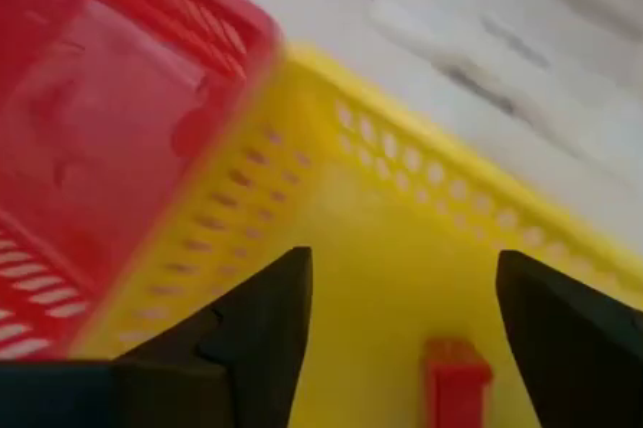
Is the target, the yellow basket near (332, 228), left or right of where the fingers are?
Left
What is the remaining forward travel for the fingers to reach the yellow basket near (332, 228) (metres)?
0.050 meters
